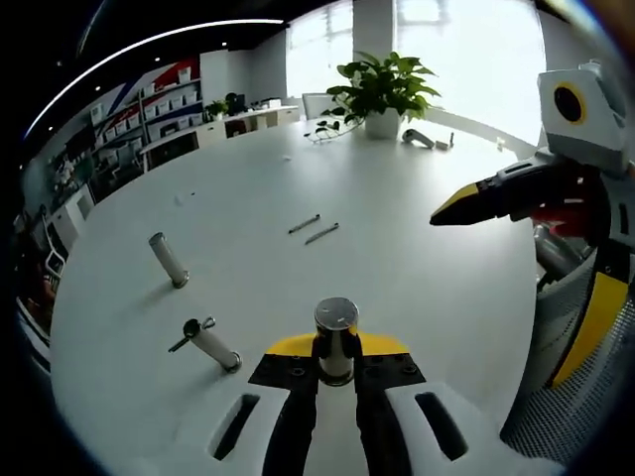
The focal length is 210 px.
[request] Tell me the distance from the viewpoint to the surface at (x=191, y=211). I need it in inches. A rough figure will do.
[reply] 13 in
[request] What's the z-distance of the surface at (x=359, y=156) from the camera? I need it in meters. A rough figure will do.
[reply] 0.52 m
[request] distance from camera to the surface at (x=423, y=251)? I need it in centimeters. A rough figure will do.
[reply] 24 cm
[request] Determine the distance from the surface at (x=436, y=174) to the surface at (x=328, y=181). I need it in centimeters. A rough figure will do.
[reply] 27 cm
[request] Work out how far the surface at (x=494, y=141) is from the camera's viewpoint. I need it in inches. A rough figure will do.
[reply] 59 in
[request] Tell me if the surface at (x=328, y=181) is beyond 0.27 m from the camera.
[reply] Yes
